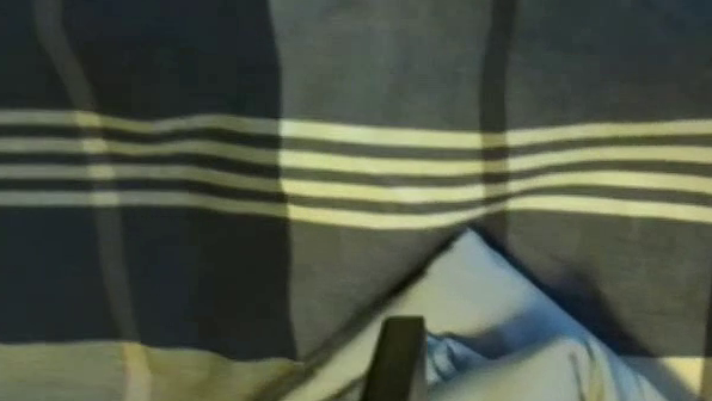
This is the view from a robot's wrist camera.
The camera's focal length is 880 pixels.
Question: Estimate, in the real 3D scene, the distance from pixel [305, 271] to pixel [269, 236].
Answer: 1.9 cm

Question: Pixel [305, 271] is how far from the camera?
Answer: 33.7 cm

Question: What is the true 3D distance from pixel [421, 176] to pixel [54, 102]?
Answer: 14.0 cm

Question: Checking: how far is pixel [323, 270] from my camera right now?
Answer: 33.4 cm

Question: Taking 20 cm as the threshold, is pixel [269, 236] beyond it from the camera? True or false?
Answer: True

